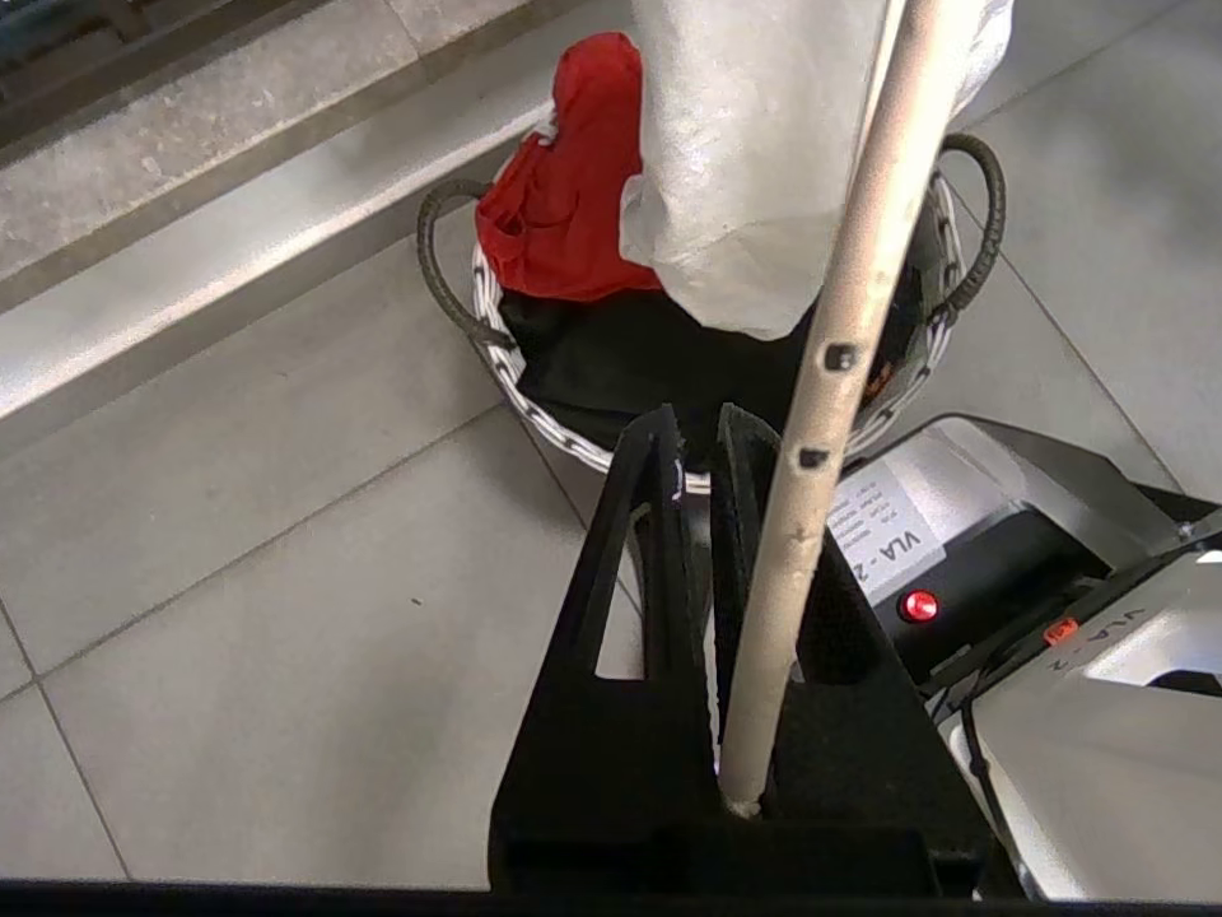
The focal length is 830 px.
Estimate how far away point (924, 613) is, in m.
0.678
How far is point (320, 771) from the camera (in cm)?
89.0
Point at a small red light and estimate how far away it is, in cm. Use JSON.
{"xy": [918, 606], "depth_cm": 67.9}
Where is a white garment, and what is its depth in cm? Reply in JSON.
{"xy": [759, 65], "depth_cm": 35.4}
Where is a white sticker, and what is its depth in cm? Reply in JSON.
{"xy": [890, 543], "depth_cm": 68.3}
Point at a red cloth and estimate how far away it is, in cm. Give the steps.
Pixel: (550, 208)
Opposite edges: (553, 86), (572, 299)
Size in pixels = sqrt((572 - 553)**2 + (299 - 86)**2) = 214 px
Real size ~ 16.2 cm
Distance = focal length * real size / size in pixels = 830 * 16.2 / 214 = 62.8 cm
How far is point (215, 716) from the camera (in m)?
0.899
